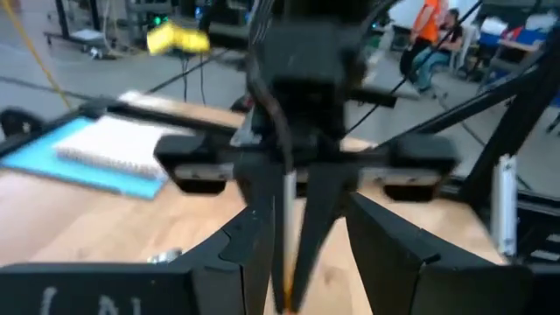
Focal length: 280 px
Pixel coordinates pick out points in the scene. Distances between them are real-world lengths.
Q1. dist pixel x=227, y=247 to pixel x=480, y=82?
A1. 596.5 cm.

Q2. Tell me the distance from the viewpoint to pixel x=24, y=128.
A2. 45.5 cm.

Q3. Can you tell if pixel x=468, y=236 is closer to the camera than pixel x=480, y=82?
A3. Yes.

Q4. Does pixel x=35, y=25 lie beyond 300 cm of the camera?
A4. Yes.

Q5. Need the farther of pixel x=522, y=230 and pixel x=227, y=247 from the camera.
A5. Pixel x=522, y=230.

